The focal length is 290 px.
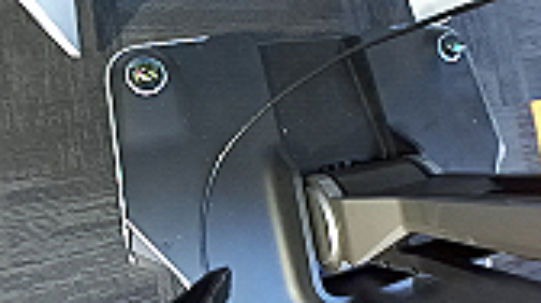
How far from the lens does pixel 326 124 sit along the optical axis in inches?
19.28

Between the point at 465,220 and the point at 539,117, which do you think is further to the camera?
the point at 539,117

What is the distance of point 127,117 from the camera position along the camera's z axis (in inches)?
15.29

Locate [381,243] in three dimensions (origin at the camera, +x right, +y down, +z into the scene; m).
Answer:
(0.109, 0.080, 0.274)

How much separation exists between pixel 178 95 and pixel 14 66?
0.458m

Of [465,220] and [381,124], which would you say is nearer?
[465,220]

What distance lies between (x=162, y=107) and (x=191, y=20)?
0.404m

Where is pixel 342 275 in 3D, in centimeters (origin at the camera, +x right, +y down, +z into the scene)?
(11.8, 18.0, 44.5)

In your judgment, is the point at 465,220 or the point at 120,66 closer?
the point at 465,220

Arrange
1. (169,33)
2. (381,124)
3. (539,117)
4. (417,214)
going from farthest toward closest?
(539,117) > (169,33) > (381,124) > (417,214)

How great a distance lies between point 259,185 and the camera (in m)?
0.411

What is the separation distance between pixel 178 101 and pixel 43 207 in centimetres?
43.2

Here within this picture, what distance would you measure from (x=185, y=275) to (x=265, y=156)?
0.192 m

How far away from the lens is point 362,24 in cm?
83.4

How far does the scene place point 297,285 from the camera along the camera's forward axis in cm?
38.6

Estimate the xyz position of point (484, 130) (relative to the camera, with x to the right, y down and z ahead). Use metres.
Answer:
(0.407, -0.054, 0.536)

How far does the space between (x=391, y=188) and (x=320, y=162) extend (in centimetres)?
14.5

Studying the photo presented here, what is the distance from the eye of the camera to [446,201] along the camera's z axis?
20.6 cm

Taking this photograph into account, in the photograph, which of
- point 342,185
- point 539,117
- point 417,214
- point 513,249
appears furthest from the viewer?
point 539,117

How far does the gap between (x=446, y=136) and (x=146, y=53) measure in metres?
0.512

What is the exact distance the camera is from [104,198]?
24.80 inches

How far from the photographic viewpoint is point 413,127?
49.8cm

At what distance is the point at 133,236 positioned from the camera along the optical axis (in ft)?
1.199
